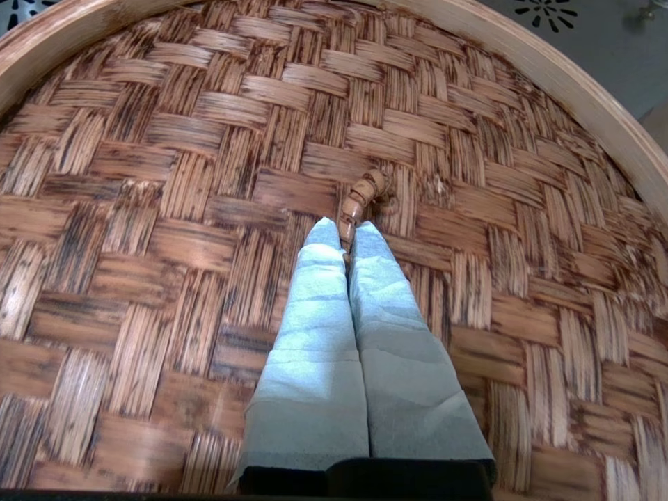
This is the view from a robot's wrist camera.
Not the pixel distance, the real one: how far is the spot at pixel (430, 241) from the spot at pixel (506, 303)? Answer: 3.2 cm
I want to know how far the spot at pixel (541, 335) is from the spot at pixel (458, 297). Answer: 2.9 cm
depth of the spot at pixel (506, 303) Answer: 15.1 cm
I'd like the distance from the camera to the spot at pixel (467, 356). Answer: 14.4 cm
